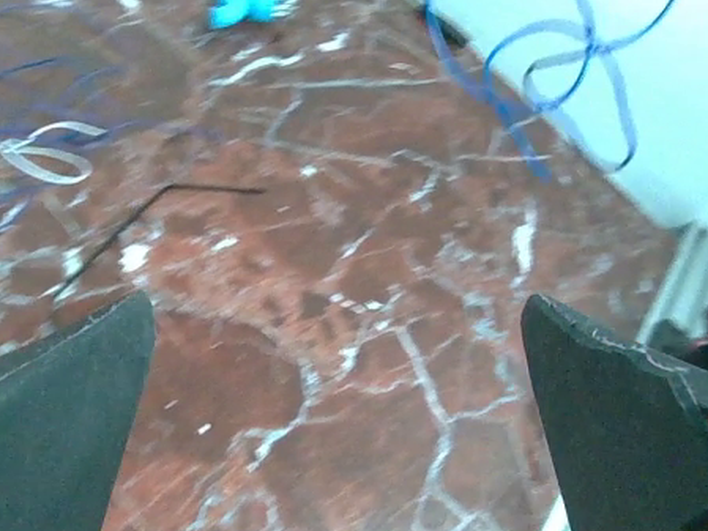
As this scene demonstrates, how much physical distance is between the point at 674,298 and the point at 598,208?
122 mm

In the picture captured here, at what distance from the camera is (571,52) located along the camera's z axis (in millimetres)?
749

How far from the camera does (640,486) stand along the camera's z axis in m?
0.096

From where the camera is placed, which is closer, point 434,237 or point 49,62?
point 49,62

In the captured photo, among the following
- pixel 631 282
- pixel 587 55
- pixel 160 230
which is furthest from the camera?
pixel 587 55

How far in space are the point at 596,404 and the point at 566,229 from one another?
56.1 centimetres

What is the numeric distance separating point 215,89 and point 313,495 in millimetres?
335

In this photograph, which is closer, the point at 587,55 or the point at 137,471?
the point at 137,471

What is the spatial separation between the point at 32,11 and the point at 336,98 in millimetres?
269

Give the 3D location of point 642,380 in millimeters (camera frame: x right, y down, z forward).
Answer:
(43, 17, 94)

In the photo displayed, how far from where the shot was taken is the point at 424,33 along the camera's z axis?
720 millimetres

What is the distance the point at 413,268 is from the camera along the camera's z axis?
0.514m

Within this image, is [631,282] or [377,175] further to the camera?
[631,282]

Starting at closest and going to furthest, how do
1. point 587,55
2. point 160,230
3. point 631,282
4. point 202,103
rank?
point 160,230 → point 202,103 → point 631,282 → point 587,55

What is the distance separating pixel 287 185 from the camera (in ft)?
1.636

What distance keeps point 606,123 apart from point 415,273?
1.354 feet

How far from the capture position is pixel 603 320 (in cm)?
59.0

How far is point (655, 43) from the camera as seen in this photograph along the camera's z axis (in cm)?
69.1

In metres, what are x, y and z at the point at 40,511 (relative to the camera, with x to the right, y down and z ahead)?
(-0.049, 0.038, 0.096)

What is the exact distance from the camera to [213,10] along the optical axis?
545mm

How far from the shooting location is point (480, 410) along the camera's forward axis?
470mm

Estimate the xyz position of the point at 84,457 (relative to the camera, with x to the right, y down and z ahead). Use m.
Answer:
(-0.048, 0.034, 0.111)

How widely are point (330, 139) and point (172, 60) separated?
15.2cm
